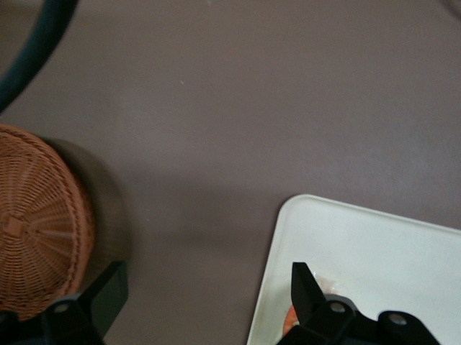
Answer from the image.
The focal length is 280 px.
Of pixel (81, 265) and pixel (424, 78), pixel (81, 265) is higher.
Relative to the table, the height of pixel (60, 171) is 6 cm.
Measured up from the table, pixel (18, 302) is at 2 cm.
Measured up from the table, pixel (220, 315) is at 0 cm.
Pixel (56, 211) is 2 cm above the table.
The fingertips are 21 cm off the table.
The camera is 37 cm above the table.
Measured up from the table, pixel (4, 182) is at 2 cm.
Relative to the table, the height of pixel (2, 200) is 2 cm.
